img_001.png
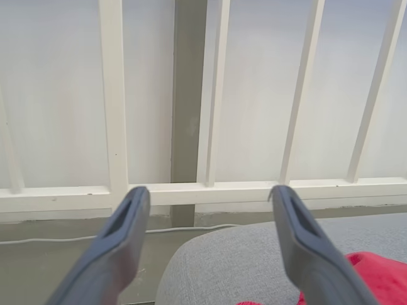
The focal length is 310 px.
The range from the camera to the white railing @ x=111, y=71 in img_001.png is 22.5 inches.
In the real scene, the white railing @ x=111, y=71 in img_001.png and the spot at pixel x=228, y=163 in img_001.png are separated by 19.4 inches, point to point.
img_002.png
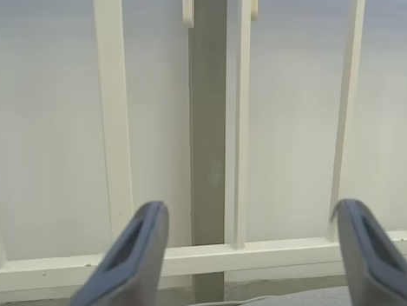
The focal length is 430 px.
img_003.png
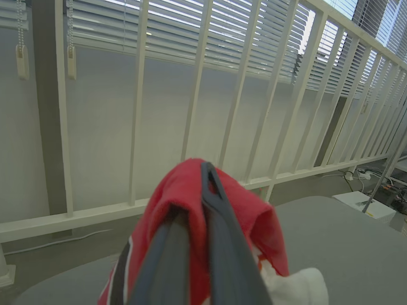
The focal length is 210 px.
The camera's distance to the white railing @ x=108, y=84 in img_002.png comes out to 25.8 inches.
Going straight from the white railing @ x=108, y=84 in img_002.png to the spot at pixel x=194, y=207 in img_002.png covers 14.5 inches.
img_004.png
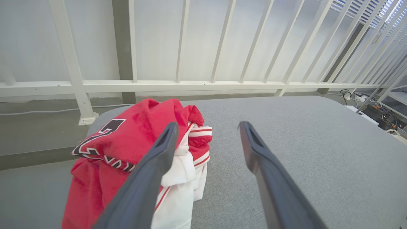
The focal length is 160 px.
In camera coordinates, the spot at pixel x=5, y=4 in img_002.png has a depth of 33.2 inches.
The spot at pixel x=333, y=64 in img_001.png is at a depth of 36.1 inches.
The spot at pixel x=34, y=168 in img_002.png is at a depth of 36.3 inches.
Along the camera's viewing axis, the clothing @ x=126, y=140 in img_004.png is 6.9 inches out.
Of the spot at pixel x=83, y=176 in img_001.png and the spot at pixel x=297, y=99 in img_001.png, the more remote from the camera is the spot at pixel x=83, y=176 in img_001.png.
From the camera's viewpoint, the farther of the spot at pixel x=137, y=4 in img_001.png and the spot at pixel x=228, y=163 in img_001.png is the spot at pixel x=228, y=163 in img_001.png.
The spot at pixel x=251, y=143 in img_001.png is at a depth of 37.4 inches.
